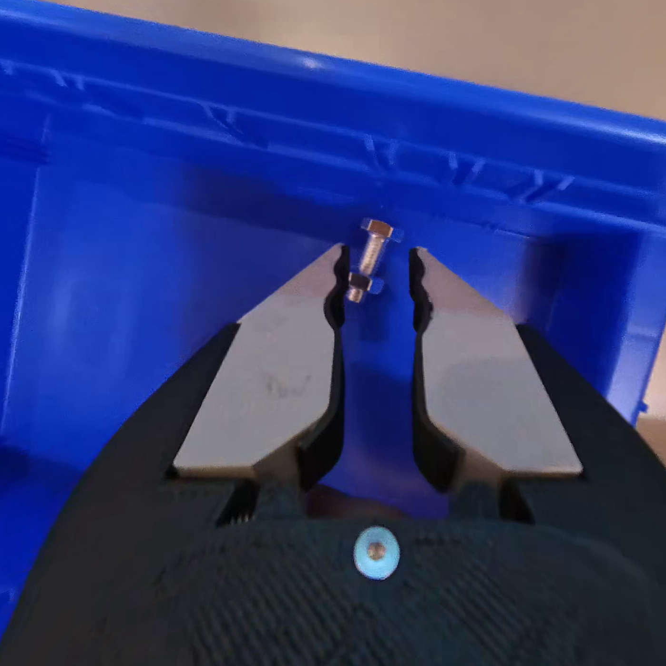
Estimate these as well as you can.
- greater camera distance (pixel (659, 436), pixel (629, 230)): pixel (659, 436)
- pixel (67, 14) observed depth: 84 millimeters
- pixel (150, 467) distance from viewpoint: 71 millimeters
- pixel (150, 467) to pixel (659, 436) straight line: 210 millimeters
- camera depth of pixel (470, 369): 80 millimeters
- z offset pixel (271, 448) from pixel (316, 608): 21 millimeters
